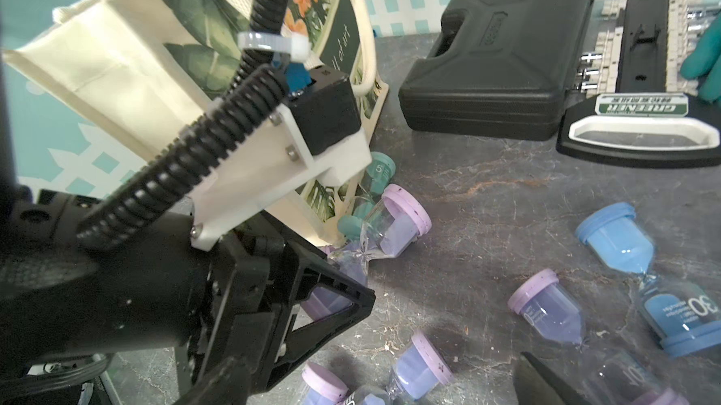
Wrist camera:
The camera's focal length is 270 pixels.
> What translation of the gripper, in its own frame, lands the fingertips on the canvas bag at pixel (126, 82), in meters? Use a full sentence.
Relative to the jaws and in their own frame, the canvas bag at pixel (126, 82) is 0.199 metres to the left, 0.083 metres up and 0.166 metres forward.
